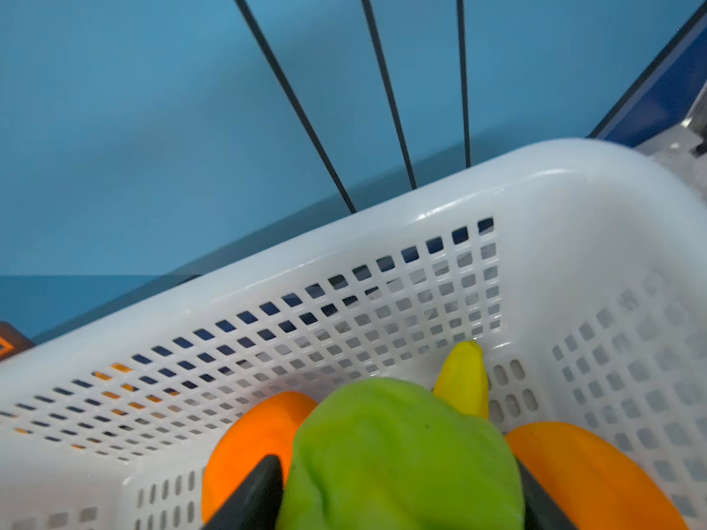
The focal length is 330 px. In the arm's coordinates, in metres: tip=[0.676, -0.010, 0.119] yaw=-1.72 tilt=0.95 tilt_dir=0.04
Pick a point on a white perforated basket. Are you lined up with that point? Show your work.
White perforated basket: at (560, 254)
Going straight down, the gripper lands at: (384, 470)
Gap right in the image ≈ 0.067 m
Gap up in the image ≈ 0.072 m
Image right, in the arm's axes = (cos(yaw), sin(yaw)) = (cos(-1.72), sin(-1.72)) = (-0.149, -0.989)
Image up, in the arm's axes = (-sin(yaw), cos(yaw)) = (0.989, -0.149)
Move = gap right × image right + gap up × image up = 0.067 × (-0.149, -0.989) + 0.072 × (0.989, -0.149) = (0.061, -0.077) m
New position = tip + move = (0.676, -0.010) + (0.061, -0.077) = (0.737, -0.087) m
Length of the move = √(0.061² + (-0.077)²) = 0.098 m
Lined up (within 0.02 m)? 0.098 ≥ 0.02, so no
